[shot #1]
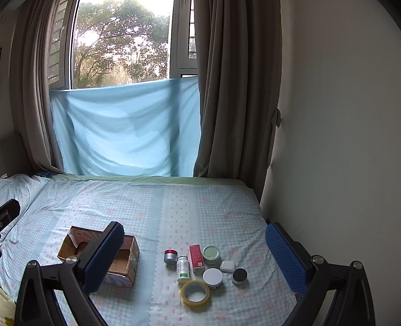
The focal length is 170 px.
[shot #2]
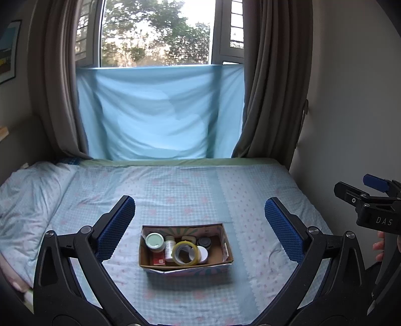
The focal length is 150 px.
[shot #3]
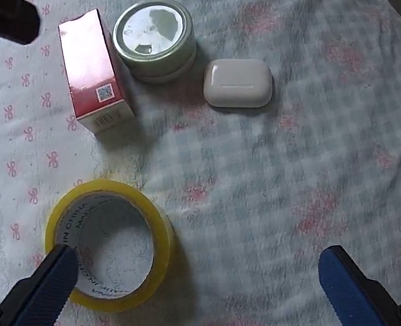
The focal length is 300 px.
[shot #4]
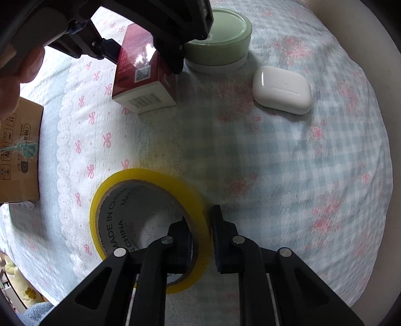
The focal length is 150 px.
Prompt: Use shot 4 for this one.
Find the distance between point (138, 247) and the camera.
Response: 12.6 cm.

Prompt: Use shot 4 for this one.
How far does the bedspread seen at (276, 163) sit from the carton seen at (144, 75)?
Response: 12.4 cm.

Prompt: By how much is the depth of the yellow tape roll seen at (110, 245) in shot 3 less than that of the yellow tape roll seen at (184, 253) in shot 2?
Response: 29.2 cm.

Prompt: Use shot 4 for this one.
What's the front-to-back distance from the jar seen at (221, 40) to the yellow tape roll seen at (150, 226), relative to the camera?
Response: 4.0 cm.

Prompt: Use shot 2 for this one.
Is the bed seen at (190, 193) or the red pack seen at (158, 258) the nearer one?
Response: The red pack.

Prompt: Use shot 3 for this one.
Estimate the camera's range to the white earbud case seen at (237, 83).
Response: 23.8 cm.

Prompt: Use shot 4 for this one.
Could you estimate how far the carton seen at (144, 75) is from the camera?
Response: 8.7 cm.

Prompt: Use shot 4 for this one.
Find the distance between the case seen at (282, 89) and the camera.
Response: 10.5 cm.

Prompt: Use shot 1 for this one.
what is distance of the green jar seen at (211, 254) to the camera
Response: 56.6 cm.

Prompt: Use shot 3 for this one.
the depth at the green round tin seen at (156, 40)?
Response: 22.4 cm.

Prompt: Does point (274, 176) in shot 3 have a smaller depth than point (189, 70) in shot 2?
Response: Yes.

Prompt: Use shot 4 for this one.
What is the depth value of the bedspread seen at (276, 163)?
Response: 11.8 cm.

